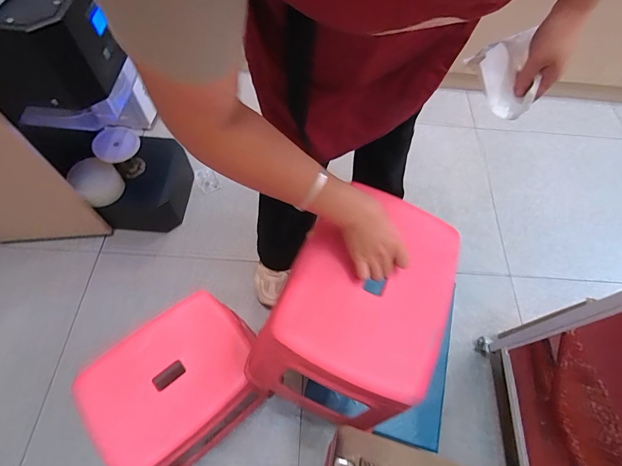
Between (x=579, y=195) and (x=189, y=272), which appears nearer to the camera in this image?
(x=189, y=272)

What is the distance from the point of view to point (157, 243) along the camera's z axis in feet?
3.366

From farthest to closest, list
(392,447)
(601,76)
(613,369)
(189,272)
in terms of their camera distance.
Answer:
(601,76)
(189,272)
(392,447)
(613,369)

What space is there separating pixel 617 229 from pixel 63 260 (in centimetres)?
181.6

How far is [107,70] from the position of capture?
632mm

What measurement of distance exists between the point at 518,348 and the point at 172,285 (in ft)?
2.905

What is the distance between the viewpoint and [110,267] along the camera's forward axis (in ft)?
3.227

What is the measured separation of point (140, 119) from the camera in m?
1.198

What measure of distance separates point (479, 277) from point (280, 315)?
821mm

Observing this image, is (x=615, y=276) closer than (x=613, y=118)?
Yes

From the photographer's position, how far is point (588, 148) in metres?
1.408

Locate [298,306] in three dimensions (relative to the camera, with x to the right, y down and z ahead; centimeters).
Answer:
(-1.5, 9.3, 43.0)

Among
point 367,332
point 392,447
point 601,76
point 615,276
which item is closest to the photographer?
point 367,332

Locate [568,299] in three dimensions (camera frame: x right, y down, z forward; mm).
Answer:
(772, 199, 1009)

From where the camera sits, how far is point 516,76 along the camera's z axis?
0.457 metres

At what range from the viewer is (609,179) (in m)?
1.317

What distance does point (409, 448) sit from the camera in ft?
2.530

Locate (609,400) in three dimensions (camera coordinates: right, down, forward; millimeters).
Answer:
(449, 252, 503)

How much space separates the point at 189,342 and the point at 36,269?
651mm

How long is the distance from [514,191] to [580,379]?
801 millimetres

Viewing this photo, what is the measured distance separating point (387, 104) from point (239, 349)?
0.511 metres

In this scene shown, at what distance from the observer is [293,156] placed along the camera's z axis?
36.6cm

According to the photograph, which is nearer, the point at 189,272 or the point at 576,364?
the point at 576,364
